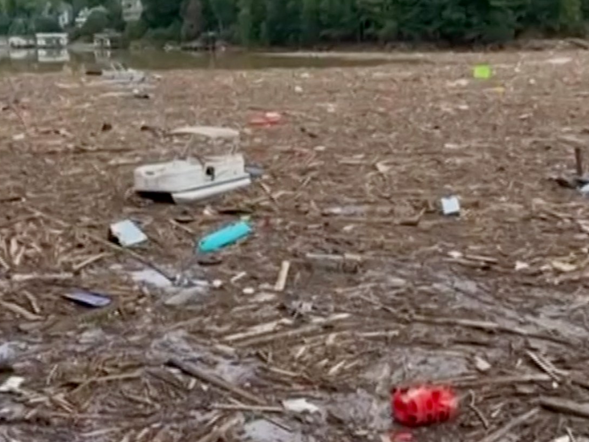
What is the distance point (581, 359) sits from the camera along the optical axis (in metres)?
5.34

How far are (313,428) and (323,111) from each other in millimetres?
13580

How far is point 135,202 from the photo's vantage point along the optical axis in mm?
9506

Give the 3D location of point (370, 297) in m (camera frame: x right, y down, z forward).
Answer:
(0.54, 0.54, 6.55)

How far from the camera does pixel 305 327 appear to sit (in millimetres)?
5962

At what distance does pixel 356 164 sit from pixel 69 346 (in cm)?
669

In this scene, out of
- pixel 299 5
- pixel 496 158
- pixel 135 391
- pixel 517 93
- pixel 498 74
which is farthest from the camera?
pixel 299 5

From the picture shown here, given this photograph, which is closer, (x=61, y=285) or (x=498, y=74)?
(x=61, y=285)

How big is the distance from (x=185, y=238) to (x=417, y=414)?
401 centimetres

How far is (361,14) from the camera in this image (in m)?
71.0

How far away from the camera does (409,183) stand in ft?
34.7

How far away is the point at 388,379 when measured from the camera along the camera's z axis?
5.15 m

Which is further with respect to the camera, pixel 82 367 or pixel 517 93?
pixel 517 93

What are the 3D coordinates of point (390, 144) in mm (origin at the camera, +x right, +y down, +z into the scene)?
(1394, -1114, 13453)

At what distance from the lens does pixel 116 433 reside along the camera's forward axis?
14.9ft

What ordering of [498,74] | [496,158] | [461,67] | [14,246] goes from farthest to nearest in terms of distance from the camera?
[461,67]
[498,74]
[496,158]
[14,246]

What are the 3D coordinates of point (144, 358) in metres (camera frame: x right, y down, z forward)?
(-0.89, 0.81, 5.50)

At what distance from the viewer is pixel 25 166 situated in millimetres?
11988

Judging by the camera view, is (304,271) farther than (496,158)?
No

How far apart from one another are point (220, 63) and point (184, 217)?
42.4m

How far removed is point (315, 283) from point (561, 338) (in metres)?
1.93

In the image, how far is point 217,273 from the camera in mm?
7188

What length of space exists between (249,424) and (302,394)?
1.47ft
